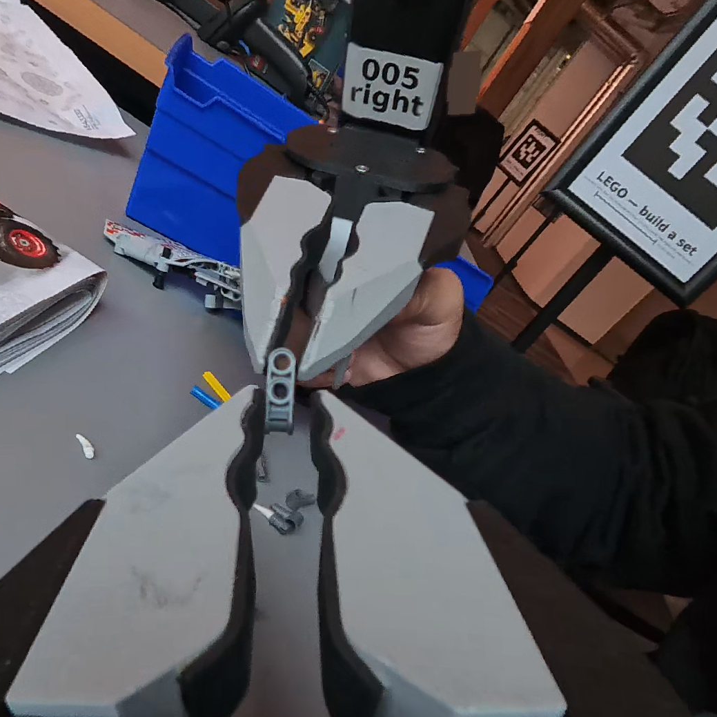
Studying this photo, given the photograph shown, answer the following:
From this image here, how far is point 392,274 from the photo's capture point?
18.8cm

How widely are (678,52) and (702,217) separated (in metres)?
0.193

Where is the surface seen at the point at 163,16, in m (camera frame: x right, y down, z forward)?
(-0.265, -0.432, 0.783)

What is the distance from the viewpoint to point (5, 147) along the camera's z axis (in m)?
0.375

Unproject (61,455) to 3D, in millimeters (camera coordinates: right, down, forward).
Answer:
(-115, 39, 197)

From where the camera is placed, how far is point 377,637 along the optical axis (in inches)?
2.66

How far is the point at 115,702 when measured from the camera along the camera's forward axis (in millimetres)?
55

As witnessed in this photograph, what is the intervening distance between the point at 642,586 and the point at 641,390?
83.6cm

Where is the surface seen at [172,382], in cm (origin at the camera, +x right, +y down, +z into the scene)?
(-9.8, 1.5, 28.0)

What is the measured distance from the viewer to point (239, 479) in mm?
98

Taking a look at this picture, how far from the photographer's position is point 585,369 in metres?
5.005

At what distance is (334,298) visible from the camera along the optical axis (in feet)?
0.554

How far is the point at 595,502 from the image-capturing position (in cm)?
39.1

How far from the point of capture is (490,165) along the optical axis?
10.773 feet
